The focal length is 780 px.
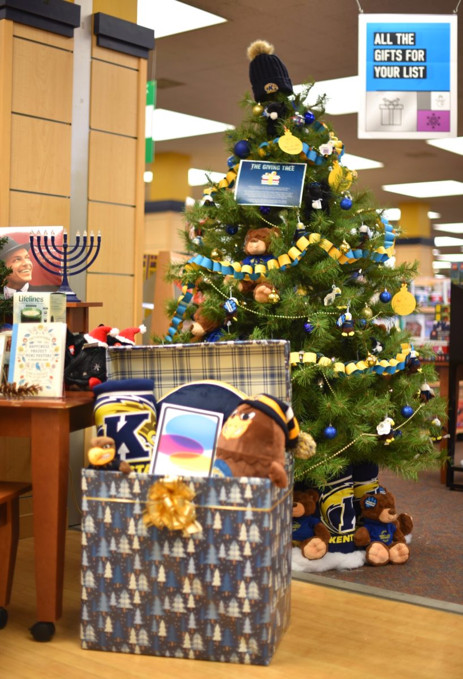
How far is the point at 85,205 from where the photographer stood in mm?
3707

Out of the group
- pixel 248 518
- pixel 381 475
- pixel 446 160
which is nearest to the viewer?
pixel 248 518

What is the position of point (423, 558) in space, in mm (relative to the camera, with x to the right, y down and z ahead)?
(797, 907, 3232)

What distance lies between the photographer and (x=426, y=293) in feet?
25.6

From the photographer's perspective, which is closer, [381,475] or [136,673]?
[136,673]

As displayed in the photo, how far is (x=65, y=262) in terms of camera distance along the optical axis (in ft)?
8.89

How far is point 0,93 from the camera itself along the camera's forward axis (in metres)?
3.35

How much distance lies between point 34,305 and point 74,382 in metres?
0.28

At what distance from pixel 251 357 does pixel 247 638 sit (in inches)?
30.6

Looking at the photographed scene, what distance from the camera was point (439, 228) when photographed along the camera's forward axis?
17.6m

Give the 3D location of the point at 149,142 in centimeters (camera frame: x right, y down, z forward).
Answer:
(-56, -135, 534)

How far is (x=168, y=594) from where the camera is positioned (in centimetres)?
207

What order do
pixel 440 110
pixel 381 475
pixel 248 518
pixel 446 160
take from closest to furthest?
pixel 248 518 → pixel 440 110 → pixel 381 475 → pixel 446 160

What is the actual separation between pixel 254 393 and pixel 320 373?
697 millimetres

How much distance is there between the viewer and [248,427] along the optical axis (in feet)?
6.69

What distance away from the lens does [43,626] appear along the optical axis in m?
2.21

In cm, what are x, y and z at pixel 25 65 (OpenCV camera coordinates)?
(-90, -121, 343)

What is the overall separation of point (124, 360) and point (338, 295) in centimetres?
95

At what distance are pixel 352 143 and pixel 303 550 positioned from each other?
7851mm

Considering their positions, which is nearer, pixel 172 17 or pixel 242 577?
pixel 242 577

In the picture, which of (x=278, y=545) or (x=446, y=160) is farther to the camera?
(x=446, y=160)

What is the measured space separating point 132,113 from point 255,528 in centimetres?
254

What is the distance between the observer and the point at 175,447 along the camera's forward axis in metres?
2.16
